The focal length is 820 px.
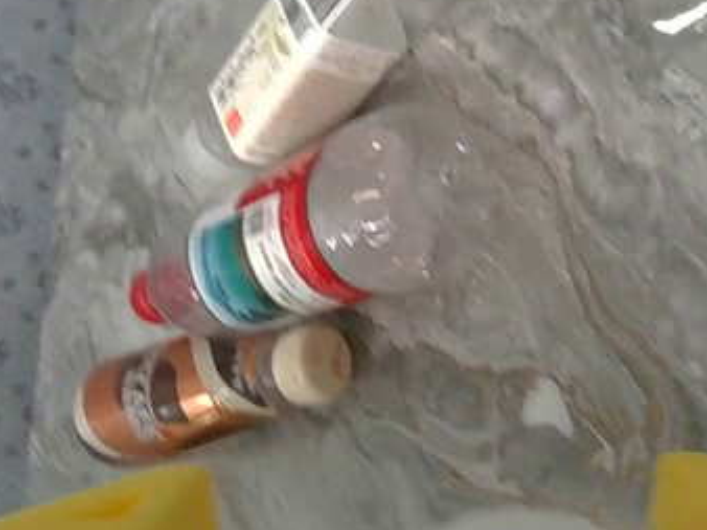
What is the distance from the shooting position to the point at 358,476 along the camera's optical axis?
35.3 centimetres

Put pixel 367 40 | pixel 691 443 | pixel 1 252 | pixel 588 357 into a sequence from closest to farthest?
1. pixel 691 443
2. pixel 588 357
3. pixel 367 40
4. pixel 1 252

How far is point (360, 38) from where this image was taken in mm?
320

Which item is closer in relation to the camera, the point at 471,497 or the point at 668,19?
the point at 668,19

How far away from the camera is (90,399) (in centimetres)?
42.5

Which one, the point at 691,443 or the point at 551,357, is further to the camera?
the point at 551,357

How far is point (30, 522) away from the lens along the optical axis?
0.081 meters

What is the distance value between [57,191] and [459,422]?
491 mm

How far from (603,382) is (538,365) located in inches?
1.06

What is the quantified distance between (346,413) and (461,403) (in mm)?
71

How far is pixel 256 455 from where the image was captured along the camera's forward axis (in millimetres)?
418

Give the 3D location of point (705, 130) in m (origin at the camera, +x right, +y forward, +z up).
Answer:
(0.104, 0.231, 0.039)

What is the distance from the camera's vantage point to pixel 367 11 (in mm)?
322

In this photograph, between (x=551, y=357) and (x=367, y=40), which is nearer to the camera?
(x=551, y=357)

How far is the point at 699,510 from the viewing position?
76mm

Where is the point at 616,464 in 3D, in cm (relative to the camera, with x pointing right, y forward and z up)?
(8.1, 25.2, -6.1)

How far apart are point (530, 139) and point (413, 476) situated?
13.9 centimetres

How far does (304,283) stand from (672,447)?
13.6 cm

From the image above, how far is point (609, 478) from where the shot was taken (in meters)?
0.253

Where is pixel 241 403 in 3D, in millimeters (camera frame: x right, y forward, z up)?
(-47, 364, -59)

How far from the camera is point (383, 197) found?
10.73 inches

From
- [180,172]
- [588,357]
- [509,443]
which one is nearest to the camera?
[588,357]

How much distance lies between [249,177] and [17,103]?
1.380ft
